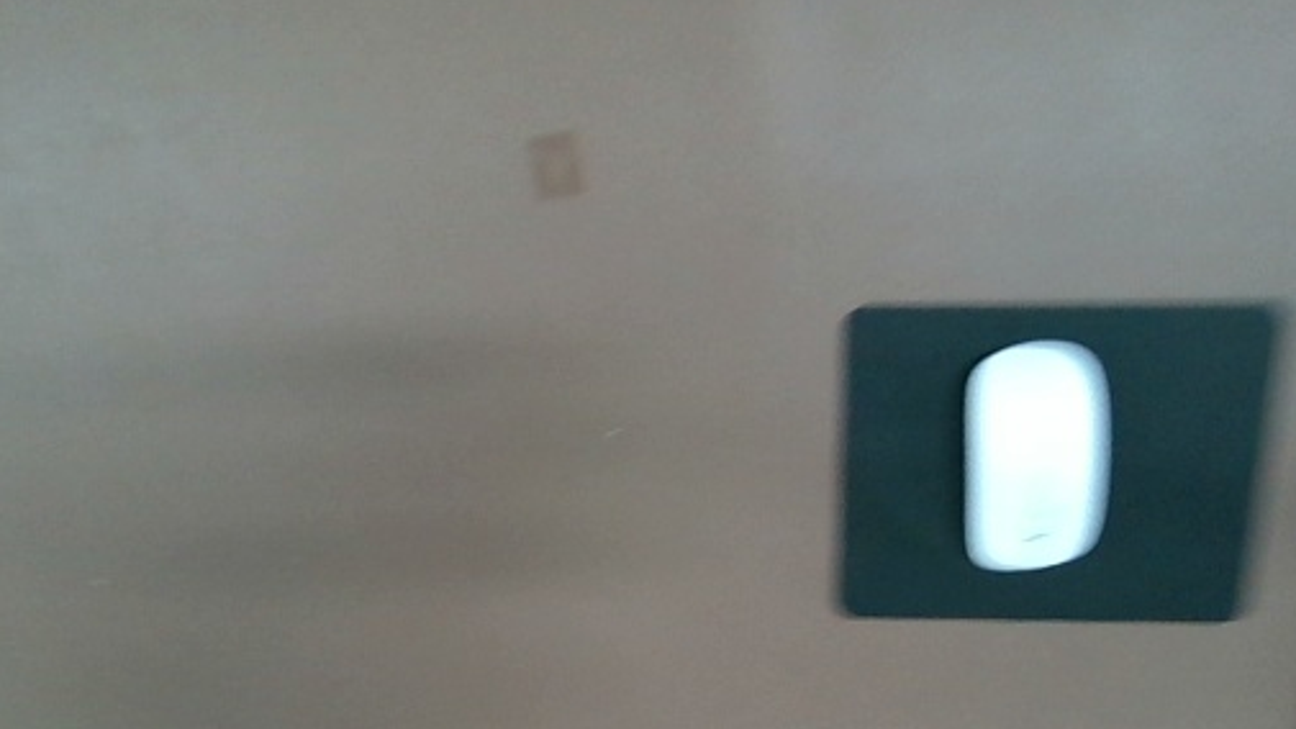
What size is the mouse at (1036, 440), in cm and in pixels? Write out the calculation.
True span ~ 11.4 cm
Edges: (1036, 342), (1036, 568)
Apparent span = 568 - 342 = 226 px
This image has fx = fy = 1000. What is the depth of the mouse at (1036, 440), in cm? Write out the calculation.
Distance = focal length * true span / apparent span = 1000 * 11.4 / 226 = 50.4 cm
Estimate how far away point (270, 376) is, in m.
0.518
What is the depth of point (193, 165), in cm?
49.1
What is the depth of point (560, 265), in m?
0.487
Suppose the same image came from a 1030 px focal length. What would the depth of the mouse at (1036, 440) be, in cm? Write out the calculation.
Distance = focal length * true span / apparent span = 1030 * 11.4 / 226 = 52.0 cm
